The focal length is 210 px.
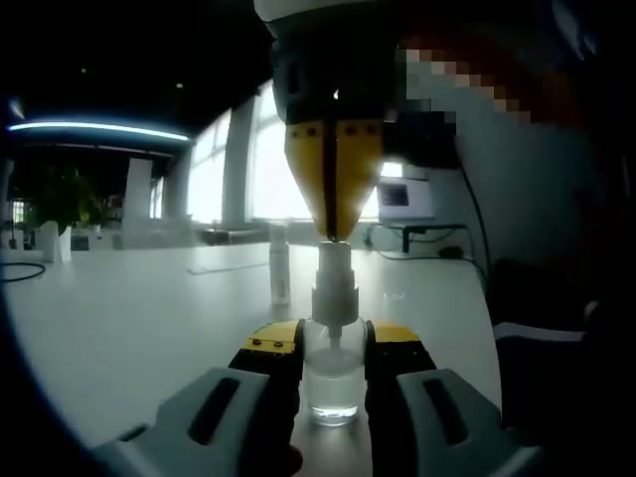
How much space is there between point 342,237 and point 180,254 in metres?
0.884

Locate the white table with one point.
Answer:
(120, 318)

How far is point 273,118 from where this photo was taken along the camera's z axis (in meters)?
2.157

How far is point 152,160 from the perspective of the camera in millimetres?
3844

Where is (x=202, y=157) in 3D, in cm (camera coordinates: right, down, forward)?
(-224.2, -134.9, 329.3)

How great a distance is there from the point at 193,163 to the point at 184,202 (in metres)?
0.819

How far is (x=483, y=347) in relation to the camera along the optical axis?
13.2cm

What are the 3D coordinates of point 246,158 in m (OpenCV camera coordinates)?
(-0.937, -0.883, 2.378)

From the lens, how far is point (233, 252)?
2.796 ft

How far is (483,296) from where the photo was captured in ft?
0.853

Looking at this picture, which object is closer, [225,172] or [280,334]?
[280,334]

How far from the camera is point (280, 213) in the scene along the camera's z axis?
2.058m

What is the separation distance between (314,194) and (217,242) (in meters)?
2.105

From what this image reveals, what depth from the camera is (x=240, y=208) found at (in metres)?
2.423

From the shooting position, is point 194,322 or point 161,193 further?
point 161,193

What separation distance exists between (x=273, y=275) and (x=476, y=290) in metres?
0.350

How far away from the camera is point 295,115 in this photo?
99 millimetres

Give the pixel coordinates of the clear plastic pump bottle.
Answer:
(333,368)

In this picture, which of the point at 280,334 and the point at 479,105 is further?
the point at 479,105
